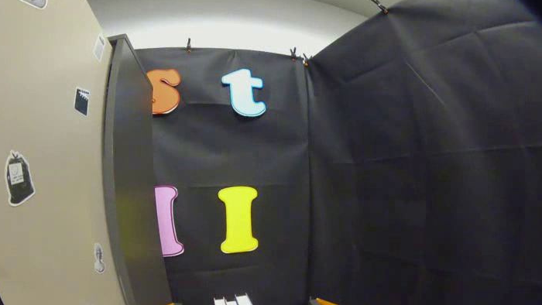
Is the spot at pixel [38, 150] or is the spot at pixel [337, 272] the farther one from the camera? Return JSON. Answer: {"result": "spot at pixel [337, 272]"}
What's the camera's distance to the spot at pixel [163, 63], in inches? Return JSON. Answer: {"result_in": 37}
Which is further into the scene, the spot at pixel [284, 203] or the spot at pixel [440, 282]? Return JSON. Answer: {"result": "spot at pixel [284, 203]"}
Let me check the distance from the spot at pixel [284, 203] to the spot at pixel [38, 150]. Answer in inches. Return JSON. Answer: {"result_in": 35}
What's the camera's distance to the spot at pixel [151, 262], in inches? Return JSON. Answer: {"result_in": 17}
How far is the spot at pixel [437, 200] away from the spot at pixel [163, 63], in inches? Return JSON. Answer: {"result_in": 44}
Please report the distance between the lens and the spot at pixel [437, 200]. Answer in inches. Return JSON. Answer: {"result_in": 21}
